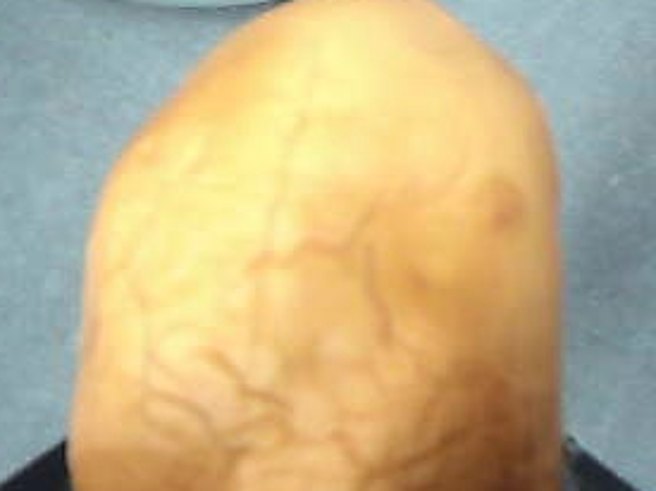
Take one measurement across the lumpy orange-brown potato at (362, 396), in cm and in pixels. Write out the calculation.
Real span ≈ 4.6 cm
Edge pixels: (75, 396), (559, 396)
Span in pixels = 559 - 75 = 484 px
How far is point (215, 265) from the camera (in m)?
0.09
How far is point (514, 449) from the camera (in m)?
0.10
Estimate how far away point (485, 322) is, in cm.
9.5
